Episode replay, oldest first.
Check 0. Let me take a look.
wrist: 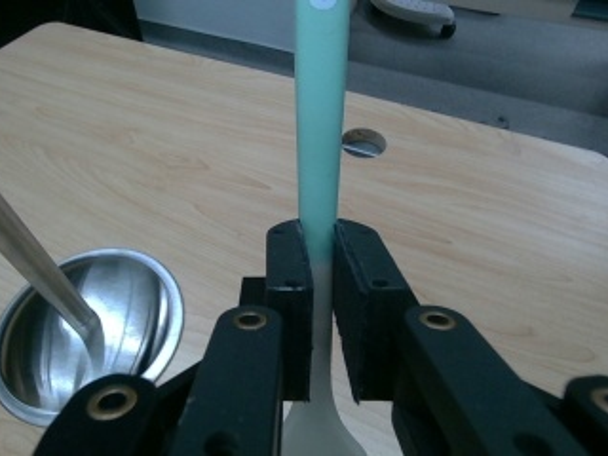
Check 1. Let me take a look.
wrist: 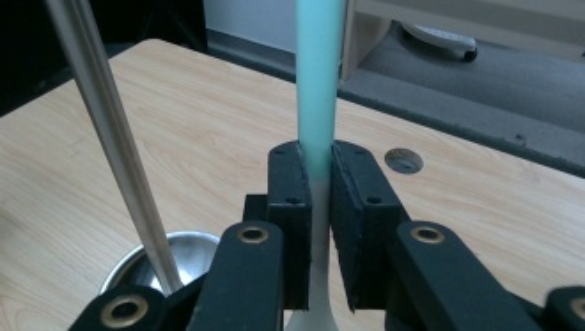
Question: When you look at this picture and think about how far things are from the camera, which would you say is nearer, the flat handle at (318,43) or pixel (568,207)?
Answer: the flat handle at (318,43)

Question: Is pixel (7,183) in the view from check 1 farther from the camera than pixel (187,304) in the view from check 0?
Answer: yes

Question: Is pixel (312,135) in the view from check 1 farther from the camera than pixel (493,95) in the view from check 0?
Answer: no

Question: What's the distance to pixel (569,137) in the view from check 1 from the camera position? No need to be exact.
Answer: 150 centimetres

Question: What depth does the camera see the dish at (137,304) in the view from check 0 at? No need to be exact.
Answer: 33 centimetres

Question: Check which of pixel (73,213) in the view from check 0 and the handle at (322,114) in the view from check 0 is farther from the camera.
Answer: pixel (73,213) in the view from check 0

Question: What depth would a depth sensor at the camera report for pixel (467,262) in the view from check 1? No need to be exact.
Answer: 6 centimetres

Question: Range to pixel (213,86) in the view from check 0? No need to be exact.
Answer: 52 centimetres

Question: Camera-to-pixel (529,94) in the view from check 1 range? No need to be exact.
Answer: 170 centimetres

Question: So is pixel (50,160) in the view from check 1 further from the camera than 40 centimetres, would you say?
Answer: yes

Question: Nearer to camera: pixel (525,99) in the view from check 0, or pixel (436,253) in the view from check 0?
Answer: pixel (436,253) in the view from check 0

